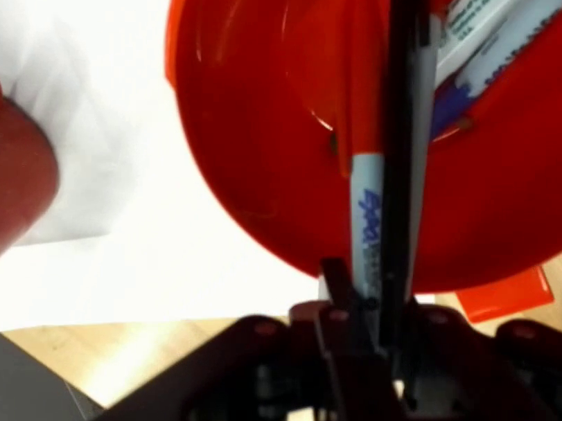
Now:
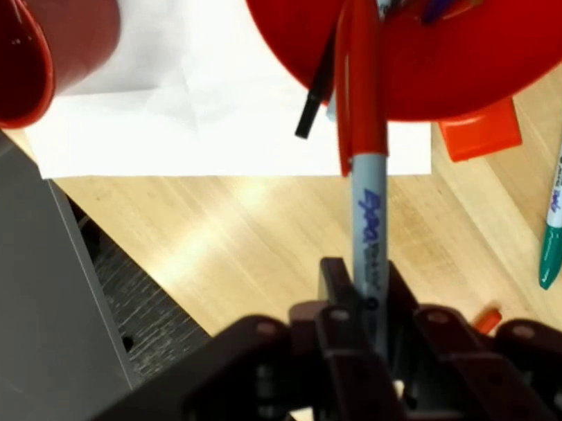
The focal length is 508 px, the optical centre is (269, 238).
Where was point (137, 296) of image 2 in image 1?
hidden
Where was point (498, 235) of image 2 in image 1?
hidden
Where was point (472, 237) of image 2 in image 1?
hidden
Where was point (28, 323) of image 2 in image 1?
out of view
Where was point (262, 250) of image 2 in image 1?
hidden
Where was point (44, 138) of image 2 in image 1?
out of view
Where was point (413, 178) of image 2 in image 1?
hidden
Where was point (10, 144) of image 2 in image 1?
out of view
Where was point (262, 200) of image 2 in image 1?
hidden
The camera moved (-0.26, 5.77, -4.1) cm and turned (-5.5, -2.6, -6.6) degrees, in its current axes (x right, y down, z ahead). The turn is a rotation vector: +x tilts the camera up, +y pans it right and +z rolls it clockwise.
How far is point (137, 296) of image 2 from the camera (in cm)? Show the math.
Same point in image 1: hidden, so can't triangulate
Depth by eye ≈ 205.7 cm
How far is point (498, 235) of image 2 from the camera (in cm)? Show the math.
Same point in image 1: hidden, so can't triangulate
Depth by eye ≈ 32.5 cm
